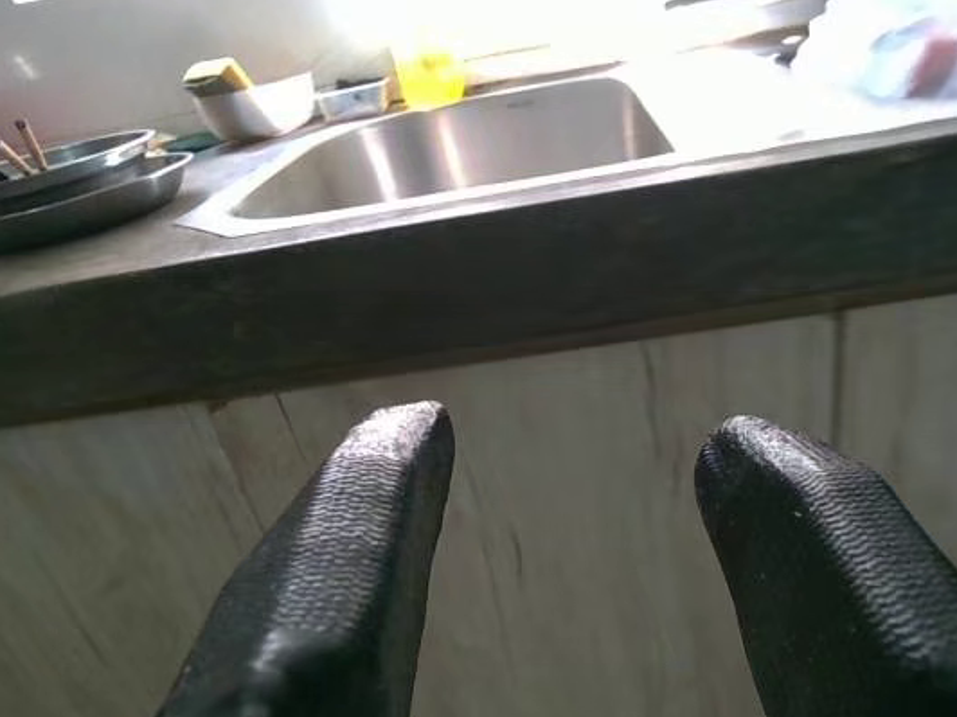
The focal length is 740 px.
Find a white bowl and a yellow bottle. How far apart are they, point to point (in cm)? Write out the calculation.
White bowl: at (254, 106), depth ~ 78.2 cm
Yellow bottle: at (427, 74), depth ~ 80.8 cm
Gap across the image ~ 18.6 cm
Depth gap = 80.8 - 78.2 = 2.6 cm
Distance = sqrt(gap across the image**2 + depth gap**2) = sqrt(18.6**2 + 2.6**2) = 18.8 cm
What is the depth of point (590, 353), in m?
0.42
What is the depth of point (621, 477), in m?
0.47
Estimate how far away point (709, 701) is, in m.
0.57
